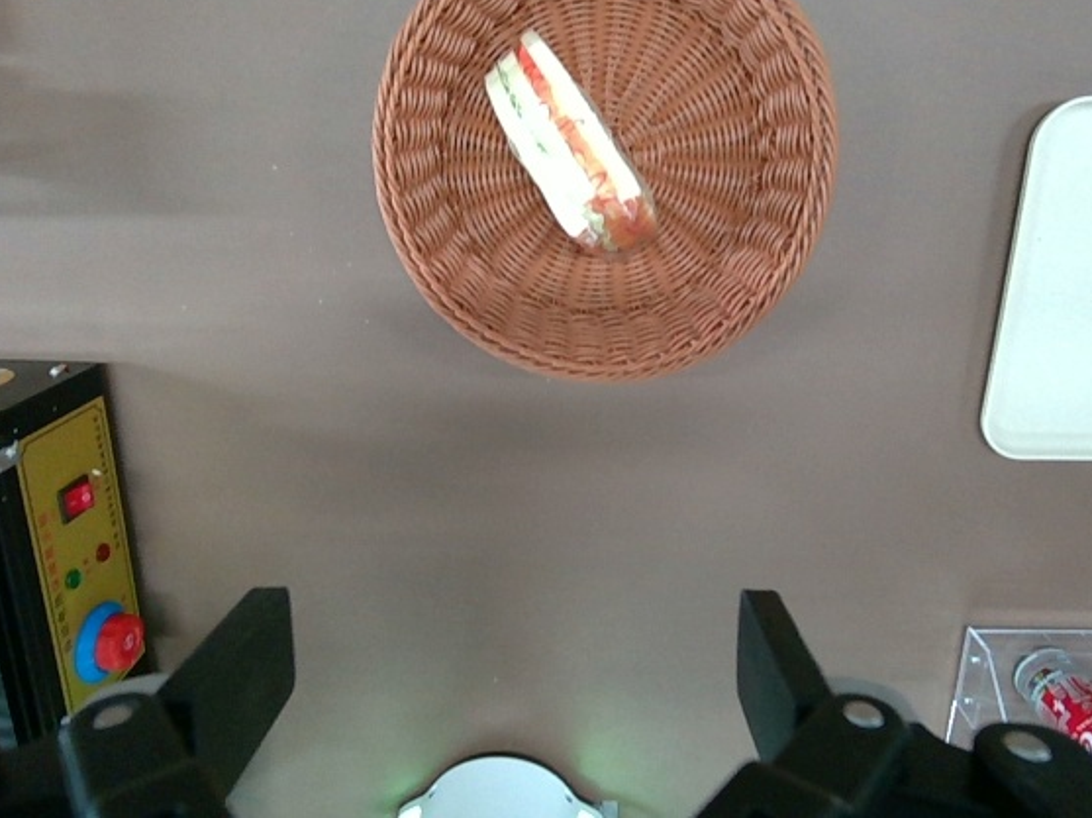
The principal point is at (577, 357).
Using the camera axes x forward, y right, z down, what are the x, y, z coordinates of the sandwich in cm?
(43.6, -0.5, -12.1)
